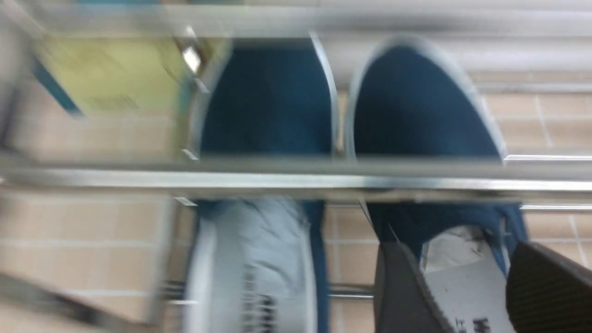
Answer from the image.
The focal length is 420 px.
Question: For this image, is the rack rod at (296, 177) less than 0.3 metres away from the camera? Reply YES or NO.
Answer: YES

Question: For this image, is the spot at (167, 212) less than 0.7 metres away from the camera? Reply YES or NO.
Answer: YES

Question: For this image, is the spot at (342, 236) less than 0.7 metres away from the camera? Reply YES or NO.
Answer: YES

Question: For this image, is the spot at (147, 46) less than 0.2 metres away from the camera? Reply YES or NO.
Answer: NO

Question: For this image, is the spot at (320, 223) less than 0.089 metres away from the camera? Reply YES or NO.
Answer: NO

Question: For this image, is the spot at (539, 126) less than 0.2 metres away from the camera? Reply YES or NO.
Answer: NO

